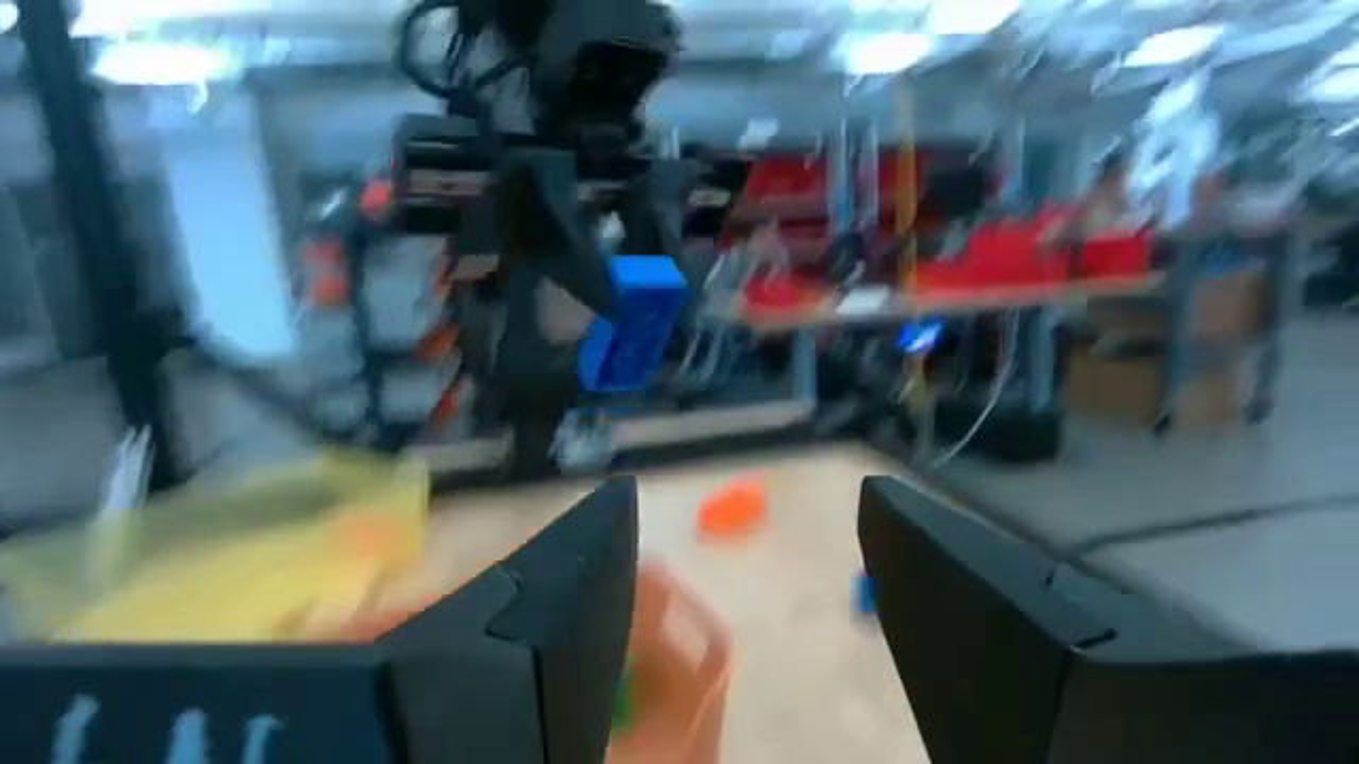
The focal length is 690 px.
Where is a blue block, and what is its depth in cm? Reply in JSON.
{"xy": [621, 346], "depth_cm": 30.5}
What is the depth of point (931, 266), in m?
2.769
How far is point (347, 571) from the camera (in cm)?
53.9
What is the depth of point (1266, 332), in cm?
315.5
